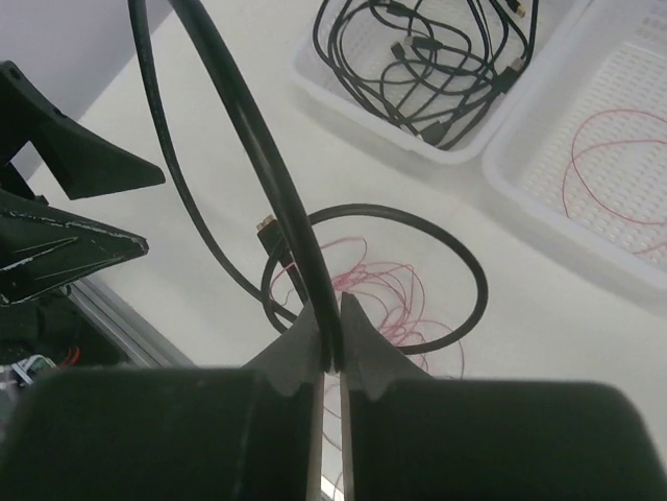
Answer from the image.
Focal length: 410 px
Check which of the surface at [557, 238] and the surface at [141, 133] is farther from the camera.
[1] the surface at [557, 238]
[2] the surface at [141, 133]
[2]

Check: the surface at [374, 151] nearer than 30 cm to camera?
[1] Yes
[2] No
[2]

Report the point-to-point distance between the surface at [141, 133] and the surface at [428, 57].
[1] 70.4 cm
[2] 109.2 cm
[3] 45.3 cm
[3]

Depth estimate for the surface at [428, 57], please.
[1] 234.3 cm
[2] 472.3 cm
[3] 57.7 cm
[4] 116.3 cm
[3]

